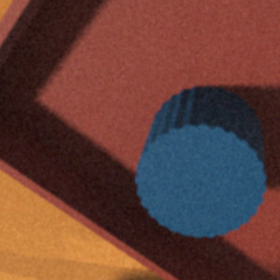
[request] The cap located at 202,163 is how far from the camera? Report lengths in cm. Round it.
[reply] approximately 10 centimetres
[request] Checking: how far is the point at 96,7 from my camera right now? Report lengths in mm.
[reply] approximately 109 millimetres
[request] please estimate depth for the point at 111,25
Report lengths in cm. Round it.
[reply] approximately 11 centimetres
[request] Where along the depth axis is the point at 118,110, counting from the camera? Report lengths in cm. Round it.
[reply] approximately 12 centimetres
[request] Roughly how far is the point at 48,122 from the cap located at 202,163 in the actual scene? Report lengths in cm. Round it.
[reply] approximately 4 centimetres
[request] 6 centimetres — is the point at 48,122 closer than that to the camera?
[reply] no
